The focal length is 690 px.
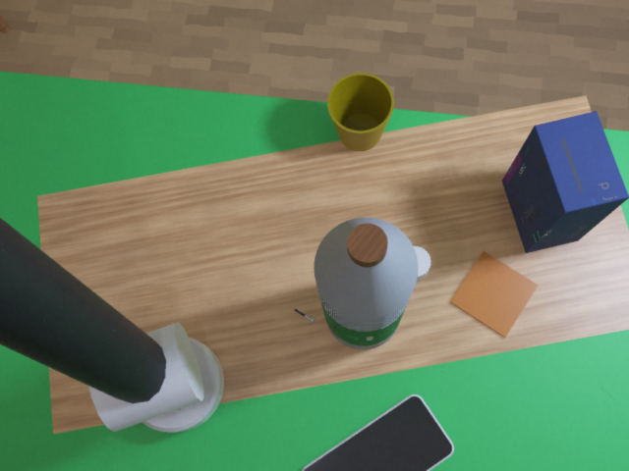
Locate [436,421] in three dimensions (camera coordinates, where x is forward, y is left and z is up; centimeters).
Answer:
(76.5, -13.5, -20.5)

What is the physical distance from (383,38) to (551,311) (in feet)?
4.052

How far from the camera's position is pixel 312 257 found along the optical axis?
0.831 m

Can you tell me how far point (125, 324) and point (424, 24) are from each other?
5.041ft

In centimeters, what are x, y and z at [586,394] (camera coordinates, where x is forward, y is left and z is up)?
(77.1, -30.2, -17.7)

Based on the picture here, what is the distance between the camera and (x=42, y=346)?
0.443 metres

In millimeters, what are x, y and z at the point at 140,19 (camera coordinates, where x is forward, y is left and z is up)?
(1923, 483, 600)

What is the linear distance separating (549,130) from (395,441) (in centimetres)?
36.7

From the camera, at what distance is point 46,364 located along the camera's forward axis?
1.605 ft

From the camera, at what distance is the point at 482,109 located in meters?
1.793

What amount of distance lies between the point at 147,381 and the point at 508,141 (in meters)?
0.520

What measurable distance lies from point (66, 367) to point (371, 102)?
500 millimetres

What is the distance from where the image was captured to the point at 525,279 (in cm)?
80.6

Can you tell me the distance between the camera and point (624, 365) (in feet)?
2.550

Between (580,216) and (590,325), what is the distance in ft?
0.535

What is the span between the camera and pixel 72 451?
0.785 m

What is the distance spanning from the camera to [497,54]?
1.833 meters

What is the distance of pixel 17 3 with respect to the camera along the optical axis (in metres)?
1.959
